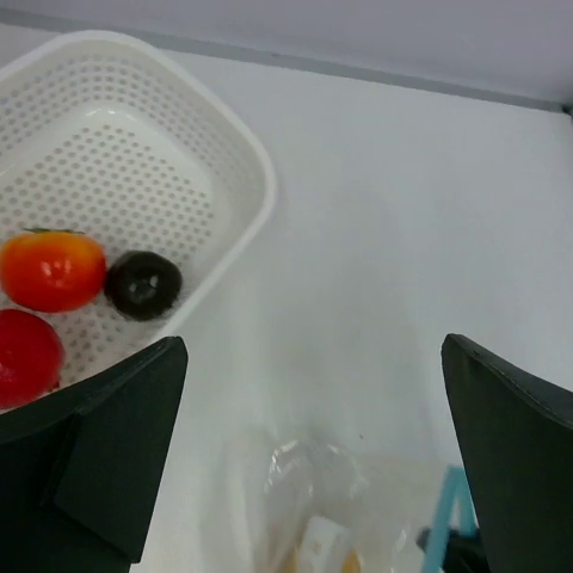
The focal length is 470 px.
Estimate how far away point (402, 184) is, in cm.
61.7
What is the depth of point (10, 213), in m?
0.420
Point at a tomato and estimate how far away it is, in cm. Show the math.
Pixel: (53, 271)
Opposite edges: (51, 230), (51, 312)
Span in the image = 312 − 230 = 82 px
Actual span ≈ 6.5 cm
Depth = focal length × actual span / span in the image = 470 × 6.5 / 82 = 37.3 cm
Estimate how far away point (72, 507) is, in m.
0.081
